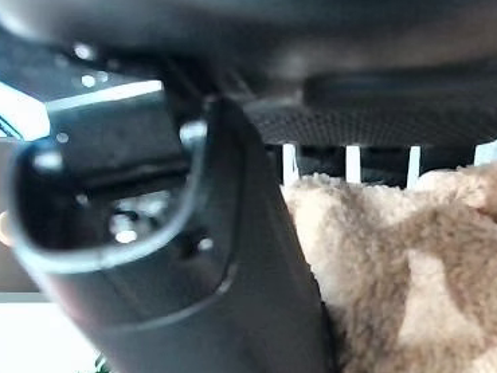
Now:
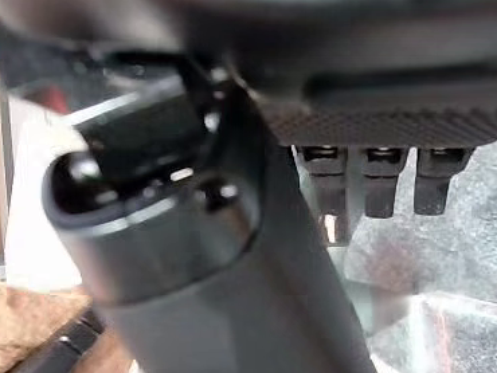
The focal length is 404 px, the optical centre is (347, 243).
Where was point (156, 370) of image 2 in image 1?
on the gripper
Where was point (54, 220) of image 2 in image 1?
moved
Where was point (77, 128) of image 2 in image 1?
moved
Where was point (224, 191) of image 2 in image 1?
moved
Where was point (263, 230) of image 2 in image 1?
on the gripper
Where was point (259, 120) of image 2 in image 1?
on the gripper
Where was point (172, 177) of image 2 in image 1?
moved
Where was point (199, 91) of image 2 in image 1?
on the gripper
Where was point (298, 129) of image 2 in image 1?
on the gripper
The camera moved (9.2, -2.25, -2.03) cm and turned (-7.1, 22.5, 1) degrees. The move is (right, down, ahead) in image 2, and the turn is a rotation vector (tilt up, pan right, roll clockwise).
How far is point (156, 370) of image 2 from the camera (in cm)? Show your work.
Match in image 1: it moves with the camera, so can't triangulate
Depth by eye ≈ 7.0 cm
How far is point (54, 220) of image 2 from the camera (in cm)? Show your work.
Match in image 1: it moved, so can't triangulate
Depth by eye ≈ 5.8 cm
